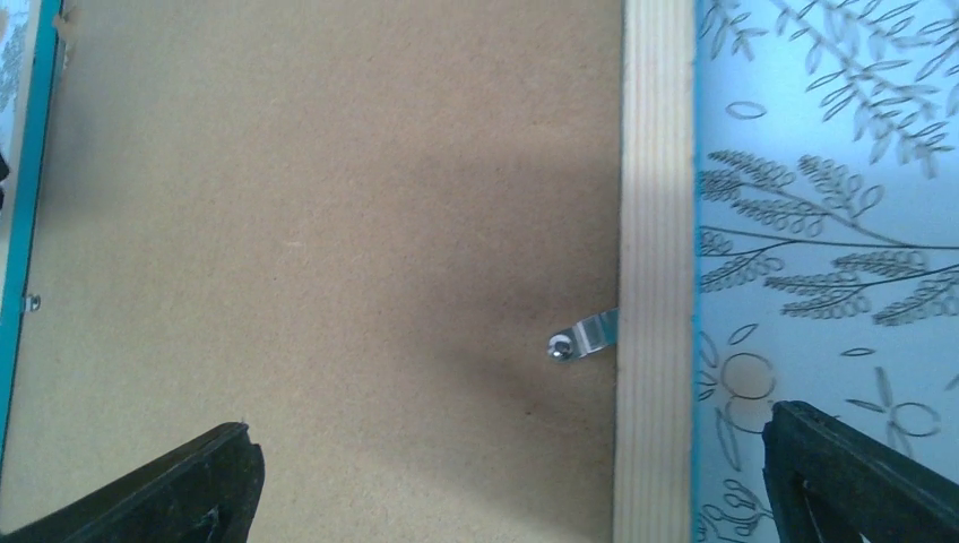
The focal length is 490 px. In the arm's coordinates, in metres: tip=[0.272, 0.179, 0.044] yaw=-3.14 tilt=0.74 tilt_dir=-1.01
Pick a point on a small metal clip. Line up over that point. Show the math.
Small metal clip: at (587, 336)
Going straight down, the gripper lands at: (544, 429)
Offset right in the image ≈ 0.012 m
Offset up in the image ≈ 0.023 m
Image right, in the arm's axes = (cos(yaw), sin(yaw)) = (cos(-3.14), sin(-3.14)) = (-1.000, -0.002)
Image up, in the arm's axes = (-sin(yaw), cos(yaw)) = (0.002, -1.000)
Move = offset right · image right + offset up · image up = 0.012 · (-1.000, -0.002) + 0.023 · (0.002, -1.000) = (-0.012, -0.023) m
Target = tip + move = (0.272, 0.179) + (-0.012, -0.023) = (0.260, 0.156) m
Distance to move = √((-0.012)² + (-0.023)²) = 0.026 m
Lined up to begin with (within 0.02 m)? 0.026 ≥ 0.02, so no
